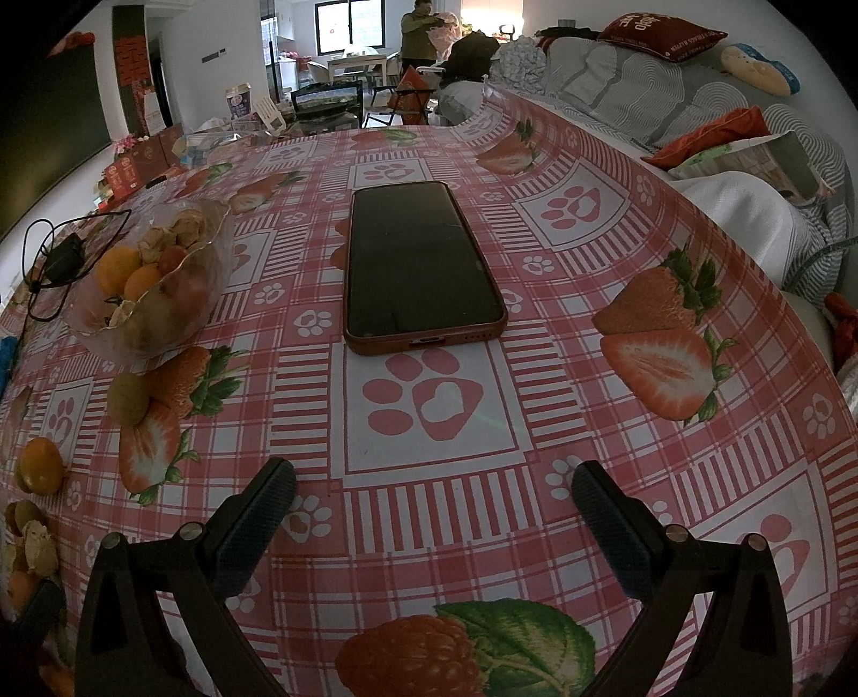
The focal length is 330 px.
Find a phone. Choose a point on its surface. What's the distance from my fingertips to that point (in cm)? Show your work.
Where the fingertips would meet: pixel (435, 457), depth ~ 12.9 cm
Phone: pixel (419, 263), depth ~ 16.6 cm
Forward = object depth - fingertip depth = 16.6 - 12.9 = 3.7 cm
Right of the fingertips ~ -0.8 cm
Down from the fingertips ~ -9.0 cm
Straight-line distance = sqrt(forward**2 + right**2 + down**2) = sqrt(3.7**2 + (-0.8)**2 + (-9.0)**2) = 9.8 cm
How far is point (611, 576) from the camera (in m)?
0.085
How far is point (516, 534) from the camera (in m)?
0.098
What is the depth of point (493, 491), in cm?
10.8
